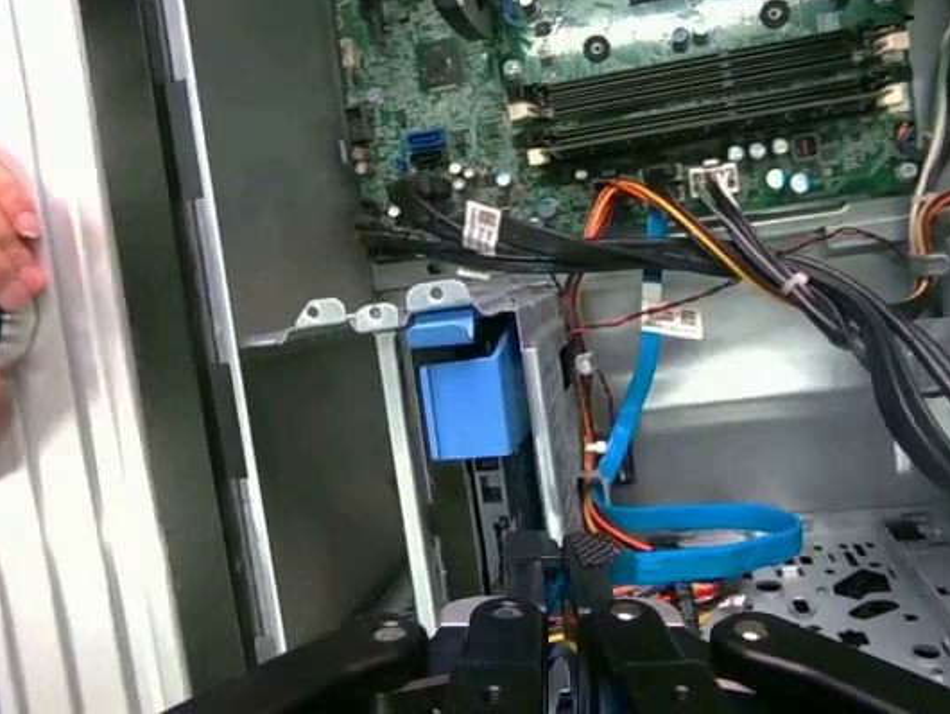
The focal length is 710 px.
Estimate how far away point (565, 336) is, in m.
0.263
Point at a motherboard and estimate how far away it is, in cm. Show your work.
Position in the image: (561, 22)
Opposite edges: (341, 43), (907, 43)
Apparent span = 907 - 341 = 566 px
True span ≈ 24.1 cm
Depth = focal length * true span / apparent span = 710 * 24.1 / 566 = 30.2 cm
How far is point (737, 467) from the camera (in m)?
0.332
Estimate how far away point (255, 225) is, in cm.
23.6
